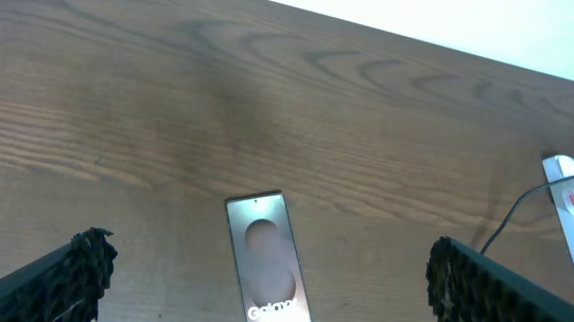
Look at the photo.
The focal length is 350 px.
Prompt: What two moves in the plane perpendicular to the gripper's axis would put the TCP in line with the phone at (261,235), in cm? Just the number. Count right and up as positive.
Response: -1.1, -22.8

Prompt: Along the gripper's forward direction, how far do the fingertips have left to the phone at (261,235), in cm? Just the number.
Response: 25.9

